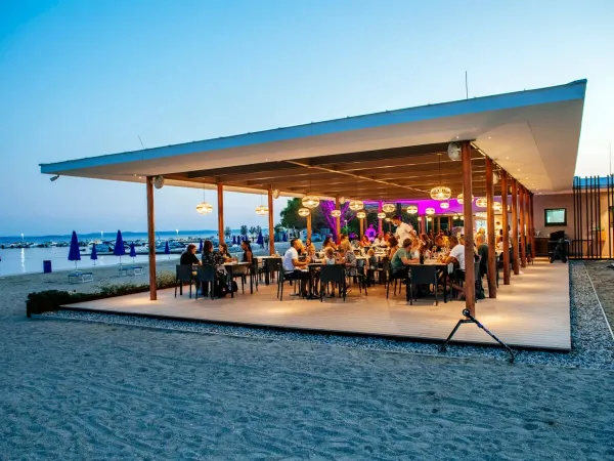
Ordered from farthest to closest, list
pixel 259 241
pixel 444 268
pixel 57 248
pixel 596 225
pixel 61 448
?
1. pixel 57 248
2. pixel 259 241
3. pixel 596 225
4. pixel 444 268
5. pixel 61 448

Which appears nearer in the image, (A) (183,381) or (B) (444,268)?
(A) (183,381)

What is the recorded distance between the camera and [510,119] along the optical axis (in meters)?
6.15

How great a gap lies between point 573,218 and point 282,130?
20215 mm

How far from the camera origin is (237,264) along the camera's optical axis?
10.9 meters

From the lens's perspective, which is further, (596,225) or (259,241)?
(259,241)

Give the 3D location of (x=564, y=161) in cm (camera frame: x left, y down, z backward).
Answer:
(-610, -164, -1059)

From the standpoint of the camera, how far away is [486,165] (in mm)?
9391

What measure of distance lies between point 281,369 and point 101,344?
10.4ft

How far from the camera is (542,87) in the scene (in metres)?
5.23

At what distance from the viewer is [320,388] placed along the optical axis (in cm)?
451

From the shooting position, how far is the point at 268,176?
12.3m

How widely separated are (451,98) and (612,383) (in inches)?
149

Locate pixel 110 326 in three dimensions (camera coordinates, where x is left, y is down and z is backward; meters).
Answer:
(3.58, 1.74, -8.12)

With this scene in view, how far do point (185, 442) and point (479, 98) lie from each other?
5072mm

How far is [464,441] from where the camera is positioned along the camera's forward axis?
327 centimetres

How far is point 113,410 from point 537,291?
9339 millimetres

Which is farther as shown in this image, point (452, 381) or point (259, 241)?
point (259, 241)

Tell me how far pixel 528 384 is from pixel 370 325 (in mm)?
2819

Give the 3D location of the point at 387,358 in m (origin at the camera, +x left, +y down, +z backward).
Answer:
(-1.00, 1.58, -5.54)

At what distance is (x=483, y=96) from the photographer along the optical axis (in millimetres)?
5637

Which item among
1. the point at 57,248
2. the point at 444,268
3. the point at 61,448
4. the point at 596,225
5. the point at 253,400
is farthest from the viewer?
the point at 57,248

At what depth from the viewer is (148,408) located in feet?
13.6
